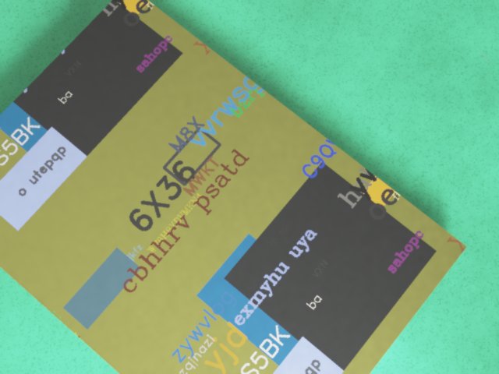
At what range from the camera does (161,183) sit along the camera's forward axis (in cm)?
36.3

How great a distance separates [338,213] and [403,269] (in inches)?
1.66

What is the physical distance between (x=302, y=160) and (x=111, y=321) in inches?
4.90

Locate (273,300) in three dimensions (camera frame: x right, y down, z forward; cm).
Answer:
(1.2, 5.5, 34.8)

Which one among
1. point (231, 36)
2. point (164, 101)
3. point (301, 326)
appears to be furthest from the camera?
point (231, 36)

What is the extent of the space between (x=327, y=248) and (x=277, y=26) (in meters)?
0.133

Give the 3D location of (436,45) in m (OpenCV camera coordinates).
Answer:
(0.105, -0.080, 0.402)

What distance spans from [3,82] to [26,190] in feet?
0.238

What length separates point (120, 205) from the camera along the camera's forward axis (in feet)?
1.183

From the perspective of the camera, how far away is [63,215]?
0.359 m

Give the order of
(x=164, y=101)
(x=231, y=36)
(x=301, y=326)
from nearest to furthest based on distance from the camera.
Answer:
(x=301, y=326), (x=164, y=101), (x=231, y=36)

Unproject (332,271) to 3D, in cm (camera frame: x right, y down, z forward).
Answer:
(4.1, 4.2, 35.2)

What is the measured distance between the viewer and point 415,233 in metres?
0.357

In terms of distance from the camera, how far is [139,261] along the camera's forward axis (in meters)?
0.353

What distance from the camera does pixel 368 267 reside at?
1.156ft

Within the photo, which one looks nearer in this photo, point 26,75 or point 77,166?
point 77,166

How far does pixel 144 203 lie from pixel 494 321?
18.7cm

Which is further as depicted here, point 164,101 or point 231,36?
point 231,36

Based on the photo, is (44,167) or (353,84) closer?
(44,167)

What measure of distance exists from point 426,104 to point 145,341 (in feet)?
0.645

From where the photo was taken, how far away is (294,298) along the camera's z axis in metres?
0.348

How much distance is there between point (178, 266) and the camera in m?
0.352

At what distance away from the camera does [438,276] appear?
13.83 inches
